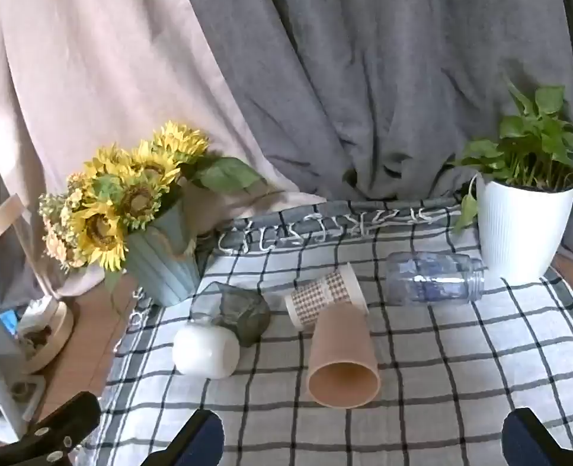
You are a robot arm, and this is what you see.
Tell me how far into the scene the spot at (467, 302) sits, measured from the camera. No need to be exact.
Around 42 centimetres
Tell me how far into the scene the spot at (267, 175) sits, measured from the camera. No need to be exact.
Around 66 centimetres
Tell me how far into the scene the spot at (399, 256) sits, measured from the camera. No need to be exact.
Around 44 centimetres
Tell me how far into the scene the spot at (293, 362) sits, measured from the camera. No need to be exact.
Around 42 centimetres
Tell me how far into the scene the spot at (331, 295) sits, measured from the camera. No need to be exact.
Around 43 centimetres
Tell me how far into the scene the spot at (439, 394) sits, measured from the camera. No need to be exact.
Around 33 centimetres
